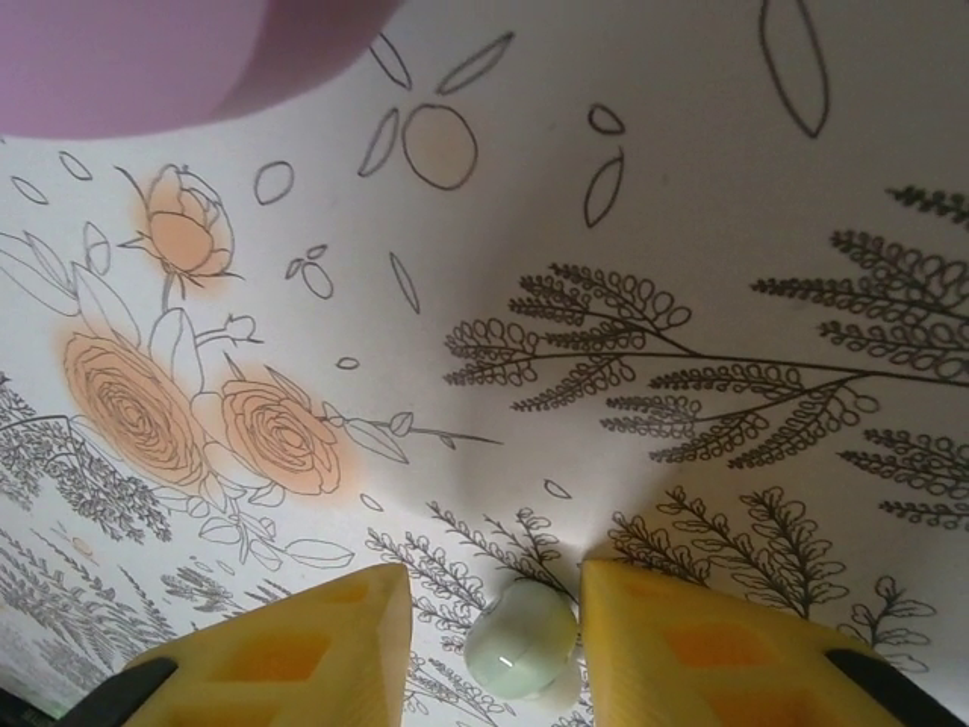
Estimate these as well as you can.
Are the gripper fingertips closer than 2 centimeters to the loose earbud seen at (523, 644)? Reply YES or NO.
YES

